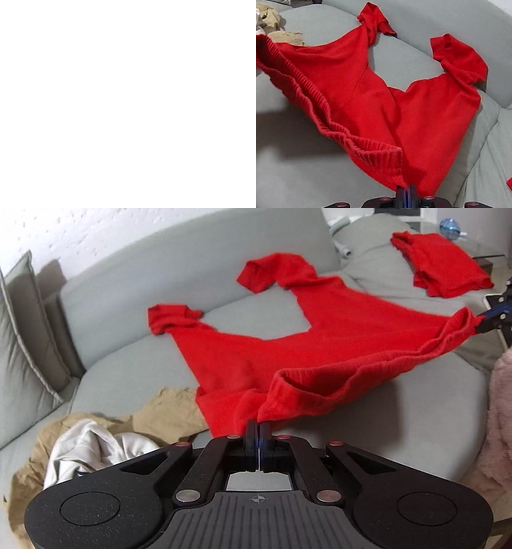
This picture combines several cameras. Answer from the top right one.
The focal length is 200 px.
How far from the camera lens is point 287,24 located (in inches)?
23.42

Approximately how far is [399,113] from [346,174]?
0.168 m

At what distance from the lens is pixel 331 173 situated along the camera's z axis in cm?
28.1

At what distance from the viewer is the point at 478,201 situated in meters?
0.302

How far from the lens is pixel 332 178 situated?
27.7cm

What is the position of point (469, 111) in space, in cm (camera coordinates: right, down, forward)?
(20.2, 1.3, 46.4)

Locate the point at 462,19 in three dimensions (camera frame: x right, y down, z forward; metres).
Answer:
(0.240, -0.283, 0.595)

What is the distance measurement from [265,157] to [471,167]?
1.239 feet

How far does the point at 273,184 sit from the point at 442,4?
2.204 feet

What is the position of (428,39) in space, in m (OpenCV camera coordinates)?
(0.141, -0.223, 0.662)

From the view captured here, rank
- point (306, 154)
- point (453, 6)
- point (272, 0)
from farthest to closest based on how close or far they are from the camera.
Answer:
point (272, 0), point (453, 6), point (306, 154)

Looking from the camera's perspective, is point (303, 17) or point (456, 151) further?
point (303, 17)

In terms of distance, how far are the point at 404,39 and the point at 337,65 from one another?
1.113ft

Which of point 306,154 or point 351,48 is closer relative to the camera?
point 306,154

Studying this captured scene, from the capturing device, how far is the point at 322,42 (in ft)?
1.812

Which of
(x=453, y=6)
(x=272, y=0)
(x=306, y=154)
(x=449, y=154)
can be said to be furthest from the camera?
(x=272, y=0)

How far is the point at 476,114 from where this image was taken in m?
0.490

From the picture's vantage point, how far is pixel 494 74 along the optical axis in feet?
1.894

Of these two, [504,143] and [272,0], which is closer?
[504,143]

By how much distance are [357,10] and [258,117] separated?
0.614 meters

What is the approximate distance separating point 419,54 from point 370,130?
0.369 metres

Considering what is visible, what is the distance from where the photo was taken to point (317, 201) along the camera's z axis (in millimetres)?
248

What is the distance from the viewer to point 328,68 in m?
0.428
